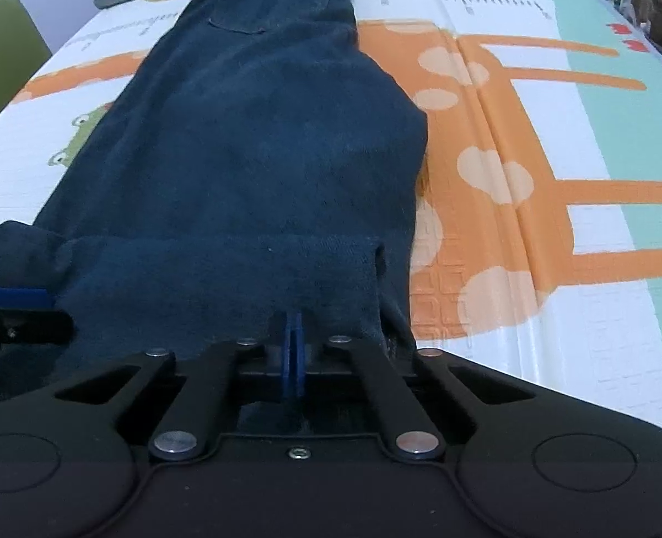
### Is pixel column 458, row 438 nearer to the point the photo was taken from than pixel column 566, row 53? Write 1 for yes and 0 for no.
1

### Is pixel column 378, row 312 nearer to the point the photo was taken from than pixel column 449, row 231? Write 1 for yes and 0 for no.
1

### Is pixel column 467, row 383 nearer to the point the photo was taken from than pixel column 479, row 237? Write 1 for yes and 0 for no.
1

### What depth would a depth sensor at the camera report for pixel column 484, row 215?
9.5 inches.

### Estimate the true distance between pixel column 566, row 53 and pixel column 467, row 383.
17.3 inches.

